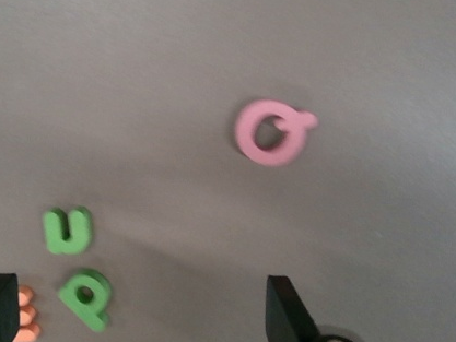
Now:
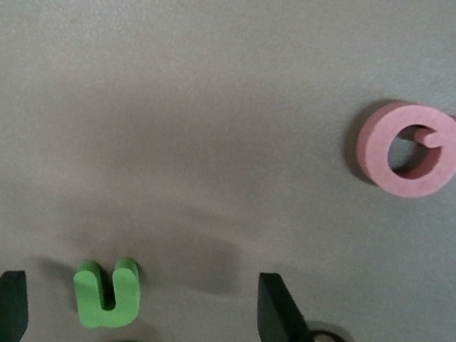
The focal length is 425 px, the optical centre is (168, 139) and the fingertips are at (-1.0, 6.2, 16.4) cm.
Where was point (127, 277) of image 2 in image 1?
[80, 219]
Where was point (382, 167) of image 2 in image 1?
[249, 144]
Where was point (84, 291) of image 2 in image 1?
[50, 226]
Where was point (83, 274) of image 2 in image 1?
[49, 215]
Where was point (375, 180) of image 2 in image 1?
[245, 153]
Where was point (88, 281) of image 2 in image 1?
[52, 219]
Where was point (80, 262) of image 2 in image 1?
[48, 208]
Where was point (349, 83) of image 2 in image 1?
[229, 86]
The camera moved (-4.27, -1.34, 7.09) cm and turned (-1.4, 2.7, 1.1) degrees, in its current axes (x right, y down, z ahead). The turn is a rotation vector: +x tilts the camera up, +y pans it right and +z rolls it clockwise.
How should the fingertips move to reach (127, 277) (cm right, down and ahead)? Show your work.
In image 1: (80, 219)
Lens distortion: small
Corrected for the turn = (80, 219) rotated by (1.4, -2.7, -1.1) degrees = (61, 211)
Shift in x = 61 - 127 = -66 px
Pixels from centre = 61 - 168 = -107 px
Depth = (focal length * move right - pixels from centre * move ahead) / shift = (425 * (-4.27) - (-107) * 7.09) / (-66) = (-1814.75 - (-758.63)) / (-66) = -1056.12 / (-66) = 16.0 cm
Right of the camera = (x - centre x) * depth / focal length = (127 - 168) * 16.0 / 425 = -1.5 cm
Down from the camera = (y - centre y) * depth / focal length = (277 - 139) * 16.0 / 425 = 5.2 cm
From the fingertips = (right, down, depth) - fingertips = (-1.5, 5.2, 16.0) - (-1.0, 6.2, 16.4) = (-0.5, -1.0, -0.4) cm
Is that point where the fingertips would close? maybe
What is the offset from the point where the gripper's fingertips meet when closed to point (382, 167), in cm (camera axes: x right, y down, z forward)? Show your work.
In image 1: (249, 144)
Lens distortion: small
Corrected for the turn = (249, 144) rotated by (1.4, -2.7, -1.1) degrees = (228, 132)
Shift in x = 228 - 382 = -154 px
Pixels from centre = 228 - 168 = 60 px
Depth = (focal length * move right - pixels from centre * move ahead) / shift = (425 * (-4.27) - 60 * 7.09) / (-154) = (-1814.75 - 425.4) / (-154) = -2240.15 / (-154) = 14.5 cm
Right of the camera = (x - centre x) * depth / focal length = (382 - 168) * 14.5 / 425 = 7.3 cm
Down from the camera = (y - centre y) * depth / focal length = (167 - 139) * 14.5 / 425 = 1.0 cm
From the fingertips = (right, down, depth) - fingertips = (7.3, 1.0, 14.5) - (-1.0, 6.2, 16.4) = (8.3, -5.2, -1.9) cm
Is that point where the fingertips would close? no
